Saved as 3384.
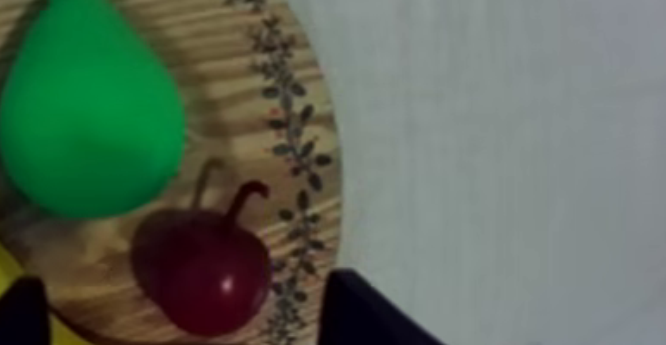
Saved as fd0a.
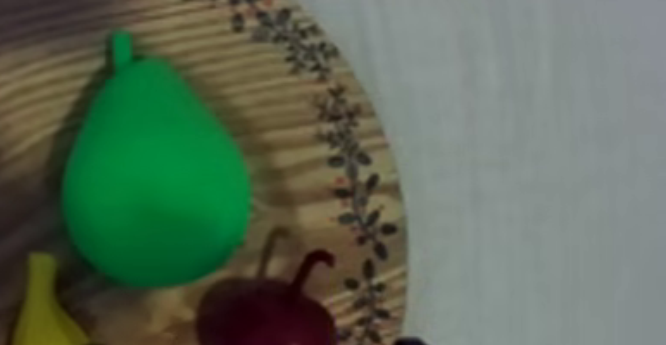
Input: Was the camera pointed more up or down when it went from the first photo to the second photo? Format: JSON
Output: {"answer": "up"}
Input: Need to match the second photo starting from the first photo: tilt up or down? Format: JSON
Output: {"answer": "up"}
